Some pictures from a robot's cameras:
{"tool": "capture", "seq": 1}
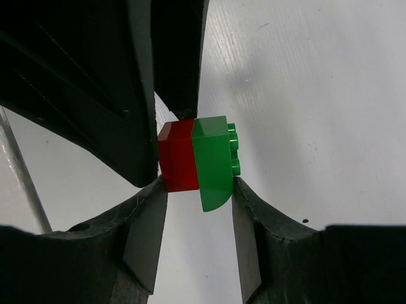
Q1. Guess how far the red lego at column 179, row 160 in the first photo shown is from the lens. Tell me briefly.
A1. It's about 0.130 meters away.

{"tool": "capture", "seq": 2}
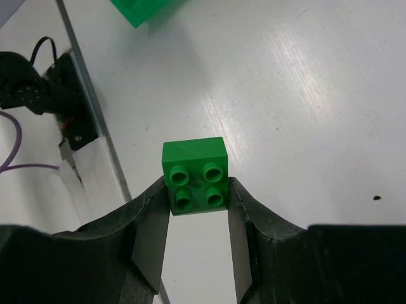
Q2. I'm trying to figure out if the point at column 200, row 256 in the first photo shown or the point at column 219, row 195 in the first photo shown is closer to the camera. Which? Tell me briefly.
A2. I'd say the point at column 219, row 195 in the first photo shown.

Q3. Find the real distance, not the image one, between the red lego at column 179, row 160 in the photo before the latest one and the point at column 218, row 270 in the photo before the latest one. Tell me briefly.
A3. 0.272 meters

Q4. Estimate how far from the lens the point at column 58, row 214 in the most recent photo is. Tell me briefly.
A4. About 0.543 meters.

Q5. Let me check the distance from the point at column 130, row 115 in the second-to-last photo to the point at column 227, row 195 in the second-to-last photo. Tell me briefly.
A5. Somewhere around 0.075 meters.

